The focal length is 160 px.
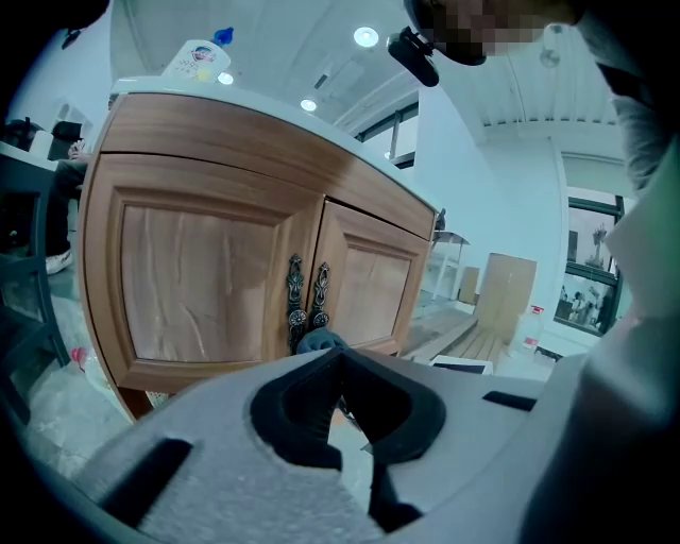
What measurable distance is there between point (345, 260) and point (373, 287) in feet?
0.272

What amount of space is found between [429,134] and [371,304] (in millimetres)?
3796

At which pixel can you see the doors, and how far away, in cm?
[203, 277], 14.1 cm

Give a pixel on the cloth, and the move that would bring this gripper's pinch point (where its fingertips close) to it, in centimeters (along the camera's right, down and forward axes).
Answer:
[320,343], offset (-3.2, 4.0, 7.9)

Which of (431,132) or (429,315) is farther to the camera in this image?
(431,132)

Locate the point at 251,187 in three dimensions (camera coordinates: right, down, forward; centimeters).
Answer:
(-9.1, -8.5, 14.4)

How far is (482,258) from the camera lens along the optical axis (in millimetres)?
1692

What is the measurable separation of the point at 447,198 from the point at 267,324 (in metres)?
2.918

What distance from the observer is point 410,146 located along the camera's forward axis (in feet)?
9.853

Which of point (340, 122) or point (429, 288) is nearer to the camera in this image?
point (429, 288)

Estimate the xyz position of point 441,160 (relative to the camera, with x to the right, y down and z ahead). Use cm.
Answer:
(176.6, -188.6, 218.8)

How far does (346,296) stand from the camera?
0.830 ft

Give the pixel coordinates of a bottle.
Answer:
(203, 58)

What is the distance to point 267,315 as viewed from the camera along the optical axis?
0.184 meters

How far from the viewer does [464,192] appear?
6.244ft

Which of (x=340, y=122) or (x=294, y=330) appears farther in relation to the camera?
(x=340, y=122)

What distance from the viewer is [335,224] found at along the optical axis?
20.6 cm

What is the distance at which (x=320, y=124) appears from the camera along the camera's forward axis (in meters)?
0.161

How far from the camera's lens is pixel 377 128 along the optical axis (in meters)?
3.922

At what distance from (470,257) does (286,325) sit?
8.159ft
